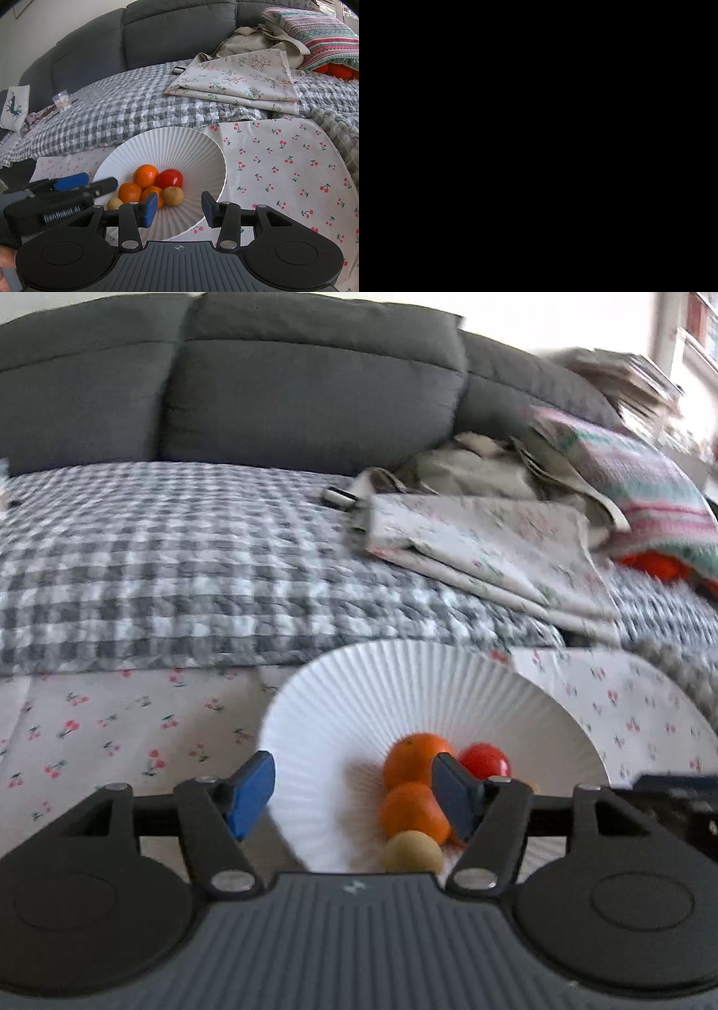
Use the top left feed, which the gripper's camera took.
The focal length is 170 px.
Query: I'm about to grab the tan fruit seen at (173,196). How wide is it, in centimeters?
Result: 3.0 centimeters
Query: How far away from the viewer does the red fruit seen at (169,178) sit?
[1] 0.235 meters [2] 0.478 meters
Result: [1] 0.235 meters
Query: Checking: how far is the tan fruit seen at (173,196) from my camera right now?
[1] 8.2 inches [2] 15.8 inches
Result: [1] 8.2 inches
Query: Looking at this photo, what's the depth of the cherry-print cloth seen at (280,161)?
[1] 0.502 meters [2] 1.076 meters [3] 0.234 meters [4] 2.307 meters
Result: [3] 0.234 meters
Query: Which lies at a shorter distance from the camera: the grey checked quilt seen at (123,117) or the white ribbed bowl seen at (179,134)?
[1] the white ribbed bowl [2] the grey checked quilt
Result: [1] the white ribbed bowl
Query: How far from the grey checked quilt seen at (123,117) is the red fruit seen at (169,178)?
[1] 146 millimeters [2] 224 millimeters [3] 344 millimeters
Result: [2] 224 millimeters
